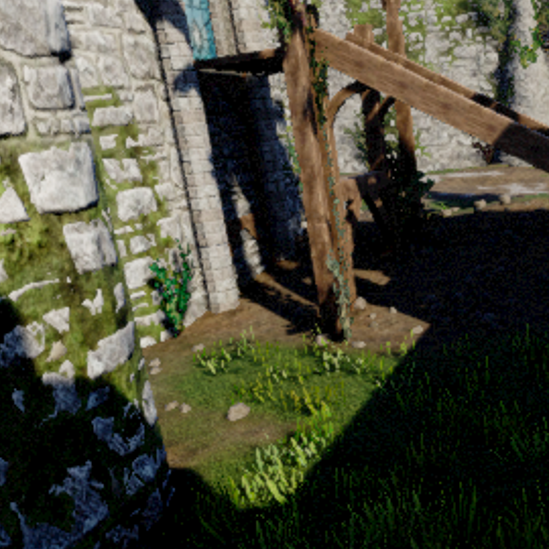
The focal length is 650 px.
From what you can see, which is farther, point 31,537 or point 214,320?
point 214,320

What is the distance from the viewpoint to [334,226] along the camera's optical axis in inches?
502

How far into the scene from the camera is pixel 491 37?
35.0m

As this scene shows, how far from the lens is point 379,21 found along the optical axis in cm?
3778

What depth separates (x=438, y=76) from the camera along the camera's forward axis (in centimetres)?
1414

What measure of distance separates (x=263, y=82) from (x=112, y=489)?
11.9 meters

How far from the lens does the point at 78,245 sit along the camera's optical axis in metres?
6.09

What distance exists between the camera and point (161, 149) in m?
13.7

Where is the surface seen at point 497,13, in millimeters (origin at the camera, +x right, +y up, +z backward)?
(12103, 14022, -34215)

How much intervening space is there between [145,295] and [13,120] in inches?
304

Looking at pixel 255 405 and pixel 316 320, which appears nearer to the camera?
pixel 255 405

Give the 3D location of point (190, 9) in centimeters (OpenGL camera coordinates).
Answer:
(-160, 562, -1508)

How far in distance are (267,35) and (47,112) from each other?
12.8 m

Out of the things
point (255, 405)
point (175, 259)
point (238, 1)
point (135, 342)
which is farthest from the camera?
point (238, 1)

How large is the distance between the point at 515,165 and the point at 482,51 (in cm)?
659

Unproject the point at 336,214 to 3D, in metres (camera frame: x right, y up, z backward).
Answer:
(1.17, 1.03, -11.55)

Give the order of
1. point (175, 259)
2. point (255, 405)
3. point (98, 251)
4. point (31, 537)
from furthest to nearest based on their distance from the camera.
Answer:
point (175, 259)
point (255, 405)
point (98, 251)
point (31, 537)

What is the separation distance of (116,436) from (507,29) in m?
34.6

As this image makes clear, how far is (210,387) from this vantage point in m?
10.3

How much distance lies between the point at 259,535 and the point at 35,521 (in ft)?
6.06

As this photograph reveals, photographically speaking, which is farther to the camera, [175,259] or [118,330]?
[175,259]

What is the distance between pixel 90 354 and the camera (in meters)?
6.11

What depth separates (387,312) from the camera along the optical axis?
12.6 m
